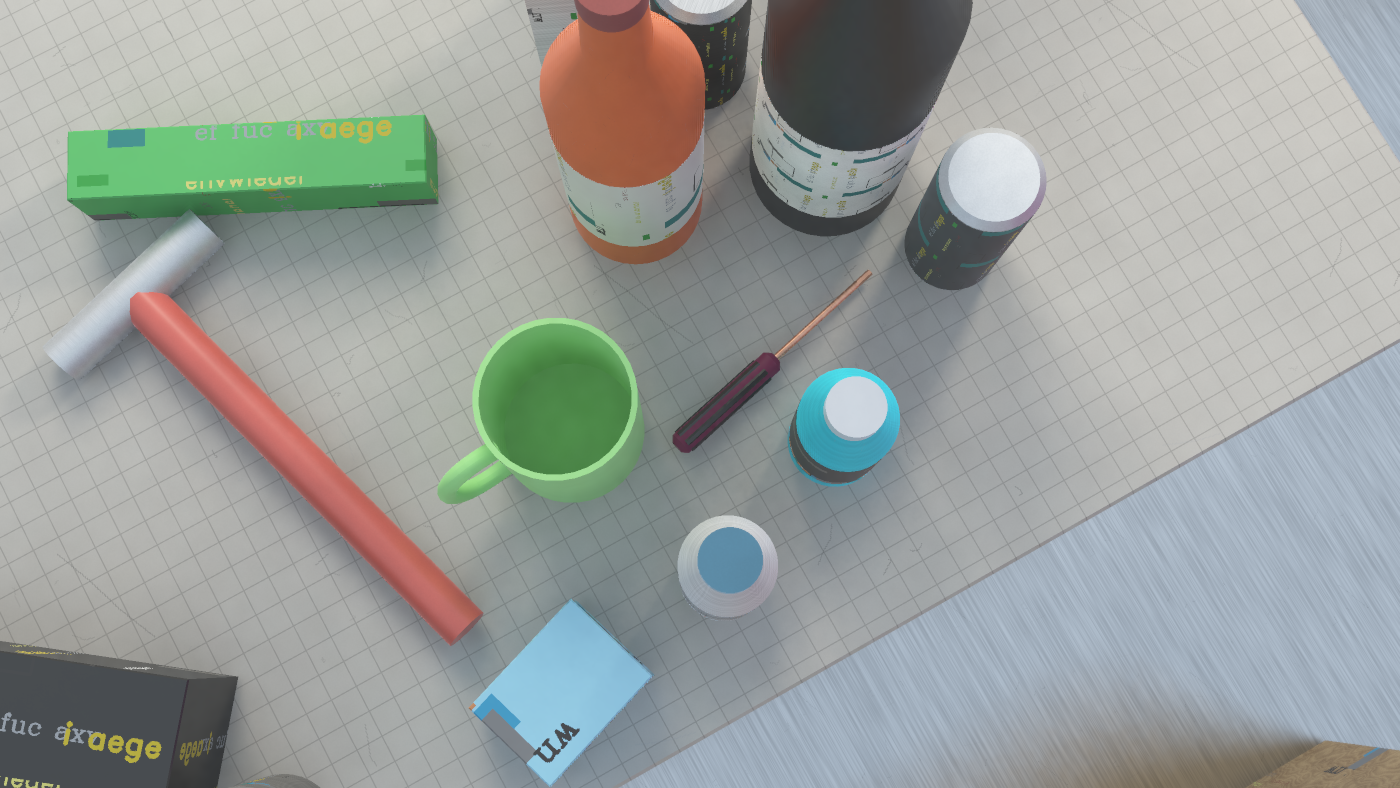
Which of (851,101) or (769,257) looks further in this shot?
(769,257)

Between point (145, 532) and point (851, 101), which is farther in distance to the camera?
point (145, 532)

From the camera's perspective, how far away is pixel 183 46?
0.92m

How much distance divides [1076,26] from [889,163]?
0.21 m

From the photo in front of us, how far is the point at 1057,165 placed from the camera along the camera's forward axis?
0.91 meters

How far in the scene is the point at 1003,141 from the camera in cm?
77.3

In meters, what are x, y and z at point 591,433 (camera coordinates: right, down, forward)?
(-0.060, 0.022, 0.880)

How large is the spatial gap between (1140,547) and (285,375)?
984 millimetres

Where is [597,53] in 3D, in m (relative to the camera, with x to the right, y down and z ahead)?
(-0.042, -0.140, 0.649)

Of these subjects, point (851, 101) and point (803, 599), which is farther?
point (803, 599)

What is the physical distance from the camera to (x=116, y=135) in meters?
0.87

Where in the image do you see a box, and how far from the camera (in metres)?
(253,167), 0.864 metres

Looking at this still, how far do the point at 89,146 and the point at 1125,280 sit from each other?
583mm

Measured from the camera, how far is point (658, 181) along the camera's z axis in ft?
2.47

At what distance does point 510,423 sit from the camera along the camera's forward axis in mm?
880

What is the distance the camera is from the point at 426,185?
86.8 centimetres

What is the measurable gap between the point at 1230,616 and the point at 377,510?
1.02m

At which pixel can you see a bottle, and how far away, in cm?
[843, 427], 76.2 cm

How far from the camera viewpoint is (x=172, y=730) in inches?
30.36
